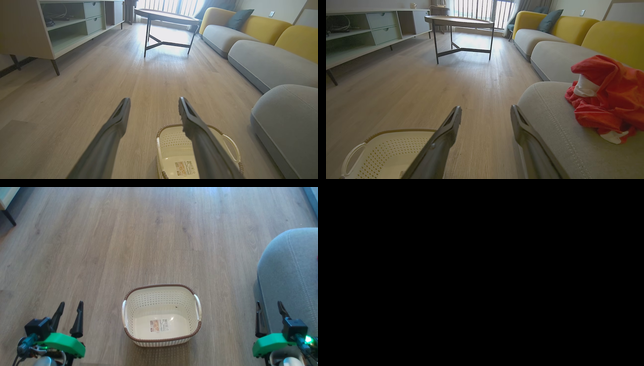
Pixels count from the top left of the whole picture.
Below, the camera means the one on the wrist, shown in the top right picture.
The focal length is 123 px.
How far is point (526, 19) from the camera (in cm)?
257.0
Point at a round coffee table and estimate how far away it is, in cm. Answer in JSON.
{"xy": [459, 20], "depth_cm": 127.8}
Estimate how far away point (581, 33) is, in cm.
153.9
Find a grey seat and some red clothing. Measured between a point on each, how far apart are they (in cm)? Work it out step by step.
Grey seat: pixel (557, 129), depth: about 31.9 cm
Red clothing: pixel (606, 99), depth: about 26.1 cm
Offset across the image: about 11.4 cm
Depth offset = 31.9 - 26.1 = 5.8 cm
Total distance = sqrt(offset across the image^2 + depth offset^2) = sqrt(11.4^2 + 5.8^2) = 12.8 cm
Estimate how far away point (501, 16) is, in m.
3.574
